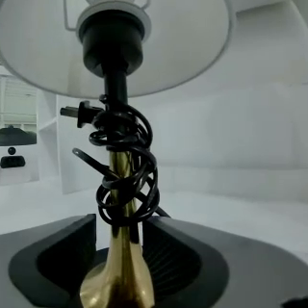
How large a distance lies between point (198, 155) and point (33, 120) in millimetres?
5947

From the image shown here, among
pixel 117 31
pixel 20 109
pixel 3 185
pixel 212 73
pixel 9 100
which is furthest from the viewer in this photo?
pixel 20 109

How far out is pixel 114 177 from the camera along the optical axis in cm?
9.9

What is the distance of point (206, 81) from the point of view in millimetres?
384

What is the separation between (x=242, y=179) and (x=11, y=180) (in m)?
1.162

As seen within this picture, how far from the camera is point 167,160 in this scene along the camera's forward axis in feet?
1.546

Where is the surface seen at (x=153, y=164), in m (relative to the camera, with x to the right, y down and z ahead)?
(0.000, 0.007, 0.108)

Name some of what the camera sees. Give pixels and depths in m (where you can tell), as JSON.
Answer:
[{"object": "table lamp", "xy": [116, 97], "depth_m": 0.099}, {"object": "stem", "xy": [117, 276]}, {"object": "black cord", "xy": [147, 168]}]

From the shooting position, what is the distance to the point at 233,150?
366mm

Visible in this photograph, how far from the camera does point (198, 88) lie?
0.400m

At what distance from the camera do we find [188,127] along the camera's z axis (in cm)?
42.9

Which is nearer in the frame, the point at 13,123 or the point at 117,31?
the point at 117,31

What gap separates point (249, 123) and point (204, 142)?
0.125m

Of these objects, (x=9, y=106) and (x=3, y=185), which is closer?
(x=3, y=185)

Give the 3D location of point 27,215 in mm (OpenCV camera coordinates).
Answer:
(-271, 142, 229)

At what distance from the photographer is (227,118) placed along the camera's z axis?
1.207ft

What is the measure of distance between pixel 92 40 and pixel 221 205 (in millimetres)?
390

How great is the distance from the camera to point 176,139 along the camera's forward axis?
45.2 cm
